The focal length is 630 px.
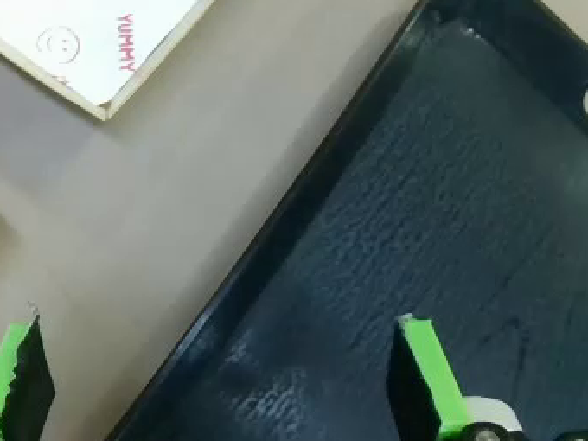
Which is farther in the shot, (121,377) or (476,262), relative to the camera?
(476,262)

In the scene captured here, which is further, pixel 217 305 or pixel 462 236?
pixel 462 236

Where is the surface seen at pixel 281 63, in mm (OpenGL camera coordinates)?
(-5, 68, -267)

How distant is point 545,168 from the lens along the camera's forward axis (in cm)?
29.6

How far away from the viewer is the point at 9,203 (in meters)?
0.233

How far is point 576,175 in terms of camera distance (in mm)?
301

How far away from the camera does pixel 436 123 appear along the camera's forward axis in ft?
0.921

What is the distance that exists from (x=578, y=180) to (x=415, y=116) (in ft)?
0.323

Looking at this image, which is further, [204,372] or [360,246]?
[360,246]

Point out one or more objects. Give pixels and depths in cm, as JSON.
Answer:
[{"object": "black tray", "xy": [481, 234], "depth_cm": 28.2}]

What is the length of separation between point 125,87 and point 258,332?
0.114m

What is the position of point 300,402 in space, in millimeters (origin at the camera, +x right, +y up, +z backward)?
(4, -75, -253)

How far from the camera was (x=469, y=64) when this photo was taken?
0.949 feet

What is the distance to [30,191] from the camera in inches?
9.27

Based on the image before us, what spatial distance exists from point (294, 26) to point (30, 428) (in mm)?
210

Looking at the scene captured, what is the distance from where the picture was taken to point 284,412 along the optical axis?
25.1 centimetres

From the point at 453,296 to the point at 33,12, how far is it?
222 mm

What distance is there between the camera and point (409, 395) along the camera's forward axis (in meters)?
0.125
